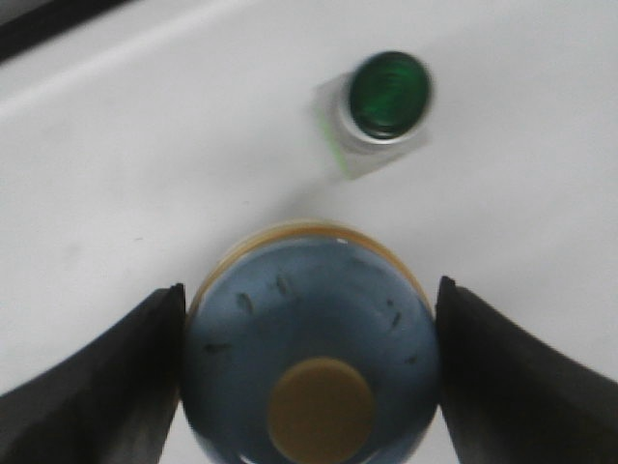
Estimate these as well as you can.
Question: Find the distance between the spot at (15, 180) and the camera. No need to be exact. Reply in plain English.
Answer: 21 centimeters or so.

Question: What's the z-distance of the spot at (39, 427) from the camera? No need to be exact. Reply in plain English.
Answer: The spot at (39, 427) sits about 6 centimeters away.

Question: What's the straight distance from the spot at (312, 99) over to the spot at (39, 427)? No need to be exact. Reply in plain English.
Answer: 17 centimeters or so.

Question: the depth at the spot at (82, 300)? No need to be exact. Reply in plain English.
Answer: The spot at (82, 300) sits about 21 centimeters away.

